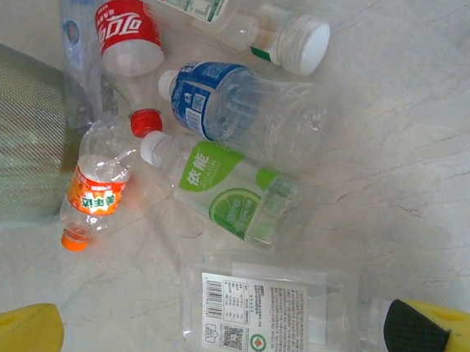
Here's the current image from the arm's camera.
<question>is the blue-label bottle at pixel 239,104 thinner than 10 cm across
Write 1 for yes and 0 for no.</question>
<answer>1</answer>
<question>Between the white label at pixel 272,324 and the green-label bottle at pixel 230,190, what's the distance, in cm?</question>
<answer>10.1 cm.</answer>
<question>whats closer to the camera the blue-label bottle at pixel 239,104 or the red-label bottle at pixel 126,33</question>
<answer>The blue-label bottle.</answer>
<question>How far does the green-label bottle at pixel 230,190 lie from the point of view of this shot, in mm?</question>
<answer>245 mm.</answer>
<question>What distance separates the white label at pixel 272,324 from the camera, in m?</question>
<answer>0.234 m.</answer>
